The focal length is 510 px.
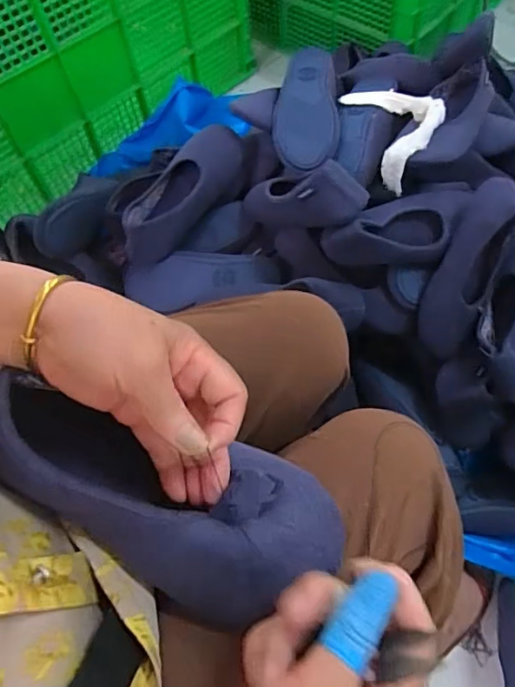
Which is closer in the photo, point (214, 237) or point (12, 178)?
point (214, 237)

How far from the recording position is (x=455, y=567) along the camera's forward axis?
401mm

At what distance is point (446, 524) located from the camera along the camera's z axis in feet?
1.276

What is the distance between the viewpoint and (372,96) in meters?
0.758

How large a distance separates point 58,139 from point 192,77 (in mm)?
376

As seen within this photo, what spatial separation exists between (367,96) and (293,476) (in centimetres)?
65.0

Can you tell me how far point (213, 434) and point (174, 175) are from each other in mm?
595

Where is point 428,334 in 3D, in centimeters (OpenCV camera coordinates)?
(24.7, -1.5, 71.6)

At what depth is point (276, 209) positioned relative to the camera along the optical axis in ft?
2.433

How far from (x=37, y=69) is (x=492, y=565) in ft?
3.541

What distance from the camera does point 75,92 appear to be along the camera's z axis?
98.7cm

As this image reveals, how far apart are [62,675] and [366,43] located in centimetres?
129.7

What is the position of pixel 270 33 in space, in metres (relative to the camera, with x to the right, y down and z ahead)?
(0.037, -0.848, 1.316)

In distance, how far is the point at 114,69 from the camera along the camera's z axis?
39.66 inches

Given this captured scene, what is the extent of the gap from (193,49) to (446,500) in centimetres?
114.7

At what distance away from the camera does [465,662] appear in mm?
713

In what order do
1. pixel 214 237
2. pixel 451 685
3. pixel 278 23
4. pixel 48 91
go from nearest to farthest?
pixel 451 685 < pixel 214 237 < pixel 48 91 < pixel 278 23

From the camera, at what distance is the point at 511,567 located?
2.313ft

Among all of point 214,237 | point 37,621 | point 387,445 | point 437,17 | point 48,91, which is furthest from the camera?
point 437,17

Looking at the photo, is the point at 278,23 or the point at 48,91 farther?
the point at 278,23

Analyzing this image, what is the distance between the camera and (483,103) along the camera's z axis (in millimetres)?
744

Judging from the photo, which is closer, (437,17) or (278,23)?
(437,17)

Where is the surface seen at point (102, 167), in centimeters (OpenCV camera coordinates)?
(-33.5, -39.0, 112.0)
